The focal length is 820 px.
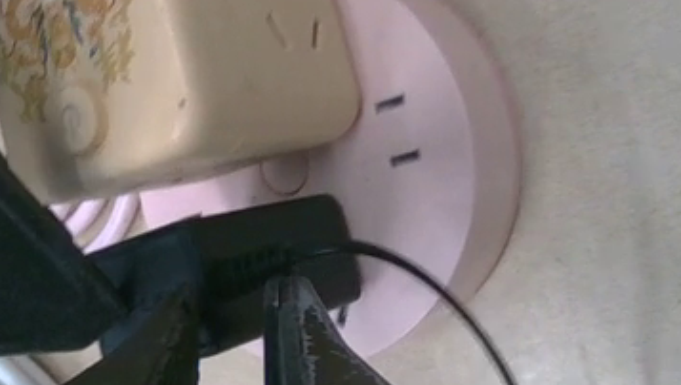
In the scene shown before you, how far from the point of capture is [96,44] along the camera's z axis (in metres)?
0.147

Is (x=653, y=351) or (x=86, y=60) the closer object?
(x=86, y=60)

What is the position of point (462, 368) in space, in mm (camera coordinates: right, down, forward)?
(31, 45, 216)

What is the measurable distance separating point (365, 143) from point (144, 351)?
9.0 centimetres

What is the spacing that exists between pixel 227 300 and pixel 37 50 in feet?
0.201

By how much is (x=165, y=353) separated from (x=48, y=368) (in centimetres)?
22.0

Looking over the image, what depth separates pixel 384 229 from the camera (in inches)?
7.33

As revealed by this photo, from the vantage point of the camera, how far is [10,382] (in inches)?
11.41

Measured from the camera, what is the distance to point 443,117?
0.176m

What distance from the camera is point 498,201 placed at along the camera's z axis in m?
0.189

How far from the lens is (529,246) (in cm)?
20.2

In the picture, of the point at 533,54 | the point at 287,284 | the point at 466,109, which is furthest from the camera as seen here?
the point at 533,54

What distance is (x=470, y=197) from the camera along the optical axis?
0.176 m

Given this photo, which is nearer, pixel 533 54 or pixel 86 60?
pixel 86 60

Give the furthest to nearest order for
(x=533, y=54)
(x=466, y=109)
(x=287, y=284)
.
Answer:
(x=533, y=54)
(x=466, y=109)
(x=287, y=284)

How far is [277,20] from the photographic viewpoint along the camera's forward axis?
6.35 inches

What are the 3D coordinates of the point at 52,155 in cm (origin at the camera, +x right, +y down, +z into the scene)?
(-5.6, -0.7, 15.7)

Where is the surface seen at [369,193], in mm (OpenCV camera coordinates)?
(6, 0, 186)

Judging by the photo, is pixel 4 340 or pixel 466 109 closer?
pixel 4 340

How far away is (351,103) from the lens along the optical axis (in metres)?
0.179

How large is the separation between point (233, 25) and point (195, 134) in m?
0.024

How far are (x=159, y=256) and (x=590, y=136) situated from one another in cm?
10.2
